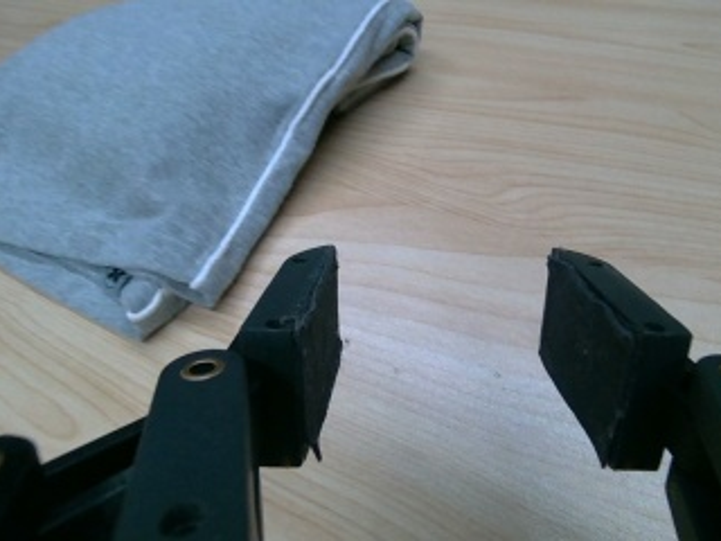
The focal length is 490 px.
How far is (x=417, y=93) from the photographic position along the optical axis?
257 millimetres

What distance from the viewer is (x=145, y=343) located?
18.8 cm

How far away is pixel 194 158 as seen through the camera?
0.206m

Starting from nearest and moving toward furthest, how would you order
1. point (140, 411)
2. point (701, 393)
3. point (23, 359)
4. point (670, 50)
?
point (701, 393)
point (140, 411)
point (23, 359)
point (670, 50)

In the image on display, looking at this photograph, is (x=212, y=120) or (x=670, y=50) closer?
(x=212, y=120)

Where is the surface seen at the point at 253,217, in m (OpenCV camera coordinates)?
(-0.043, -0.021, 0.202)

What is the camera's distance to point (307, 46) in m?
0.229

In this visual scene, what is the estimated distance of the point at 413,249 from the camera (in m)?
0.193

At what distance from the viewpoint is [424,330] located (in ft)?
0.558

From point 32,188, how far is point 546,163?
234 mm

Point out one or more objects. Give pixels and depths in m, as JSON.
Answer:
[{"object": "cloth", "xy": [152, 145], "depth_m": 0.204}]

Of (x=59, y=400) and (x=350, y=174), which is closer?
(x=59, y=400)

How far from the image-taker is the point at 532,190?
200 mm

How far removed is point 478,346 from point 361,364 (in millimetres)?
40

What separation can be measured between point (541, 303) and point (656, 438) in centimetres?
9.9

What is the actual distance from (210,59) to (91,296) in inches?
4.45

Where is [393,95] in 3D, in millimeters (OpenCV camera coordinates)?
(18, -93, 259)

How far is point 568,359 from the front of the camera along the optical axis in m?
0.086
